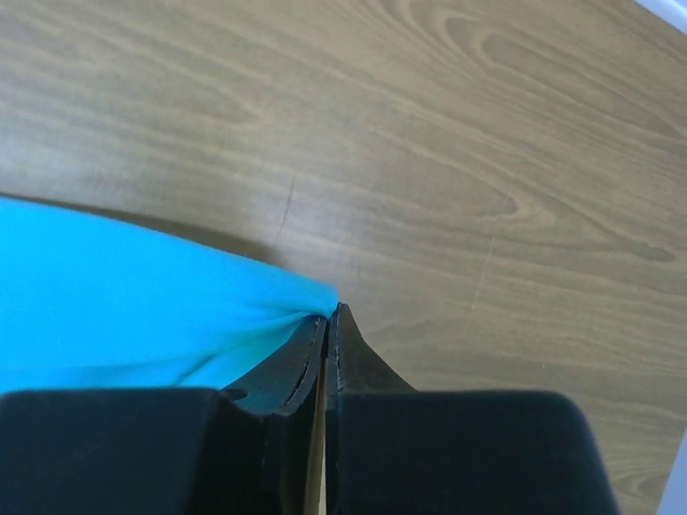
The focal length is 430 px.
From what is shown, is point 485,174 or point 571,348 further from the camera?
point 571,348

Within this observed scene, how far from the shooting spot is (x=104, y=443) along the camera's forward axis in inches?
1.24

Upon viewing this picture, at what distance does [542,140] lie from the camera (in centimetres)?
23.6

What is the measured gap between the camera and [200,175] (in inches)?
7.20

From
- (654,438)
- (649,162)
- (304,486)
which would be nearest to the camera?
(304,486)

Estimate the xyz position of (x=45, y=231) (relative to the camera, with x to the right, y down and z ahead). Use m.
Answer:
(-0.115, -0.011, 0.161)

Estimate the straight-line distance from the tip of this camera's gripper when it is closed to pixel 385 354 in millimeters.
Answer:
85

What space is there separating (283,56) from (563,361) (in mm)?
237

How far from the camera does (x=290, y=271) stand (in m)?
0.201

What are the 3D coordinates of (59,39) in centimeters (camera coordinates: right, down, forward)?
(-10.9, -8.5, 16.0)

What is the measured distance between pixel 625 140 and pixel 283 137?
208mm

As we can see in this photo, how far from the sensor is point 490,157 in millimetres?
227

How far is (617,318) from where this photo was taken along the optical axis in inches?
10.78

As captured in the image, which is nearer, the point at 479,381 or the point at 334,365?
the point at 334,365

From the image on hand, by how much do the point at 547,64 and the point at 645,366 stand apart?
0.698ft

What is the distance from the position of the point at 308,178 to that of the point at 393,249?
56mm

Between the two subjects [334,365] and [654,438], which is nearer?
[334,365]

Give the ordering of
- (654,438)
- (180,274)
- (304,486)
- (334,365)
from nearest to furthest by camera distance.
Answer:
1. (304,486)
2. (334,365)
3. (180,274)
4. (654,438)

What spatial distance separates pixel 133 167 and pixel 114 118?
0.020m

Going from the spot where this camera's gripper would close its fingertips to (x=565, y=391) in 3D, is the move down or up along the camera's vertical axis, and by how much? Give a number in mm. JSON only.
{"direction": "down", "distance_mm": 64}

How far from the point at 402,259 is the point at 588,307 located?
0.135 meters

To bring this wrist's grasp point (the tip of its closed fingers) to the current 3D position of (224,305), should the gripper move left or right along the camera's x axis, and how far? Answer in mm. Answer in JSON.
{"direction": "left", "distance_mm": 46}

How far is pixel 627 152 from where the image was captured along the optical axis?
0.256 meters

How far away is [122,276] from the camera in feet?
0.563

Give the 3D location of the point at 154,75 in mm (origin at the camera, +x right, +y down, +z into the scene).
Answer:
(-78, -76, 172)

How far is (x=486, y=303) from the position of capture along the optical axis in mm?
239

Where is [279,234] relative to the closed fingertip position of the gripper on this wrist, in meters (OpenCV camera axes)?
(-0.025, -0.031, 0.048)
